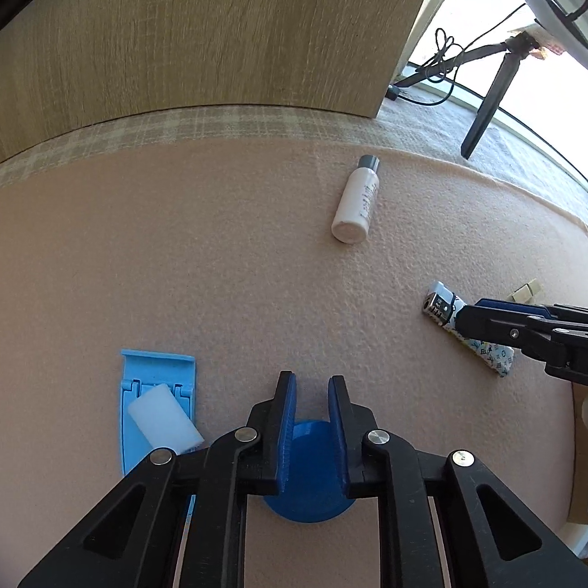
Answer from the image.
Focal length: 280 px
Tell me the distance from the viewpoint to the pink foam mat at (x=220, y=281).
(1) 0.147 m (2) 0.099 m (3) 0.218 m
1
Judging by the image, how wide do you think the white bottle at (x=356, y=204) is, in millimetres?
21 mm
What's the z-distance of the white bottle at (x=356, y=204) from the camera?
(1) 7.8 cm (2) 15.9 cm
2
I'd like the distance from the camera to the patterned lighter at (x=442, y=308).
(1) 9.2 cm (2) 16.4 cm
2
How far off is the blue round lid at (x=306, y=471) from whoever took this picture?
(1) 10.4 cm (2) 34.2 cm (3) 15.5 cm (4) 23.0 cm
1
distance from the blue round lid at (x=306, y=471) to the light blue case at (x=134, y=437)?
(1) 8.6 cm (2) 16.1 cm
1
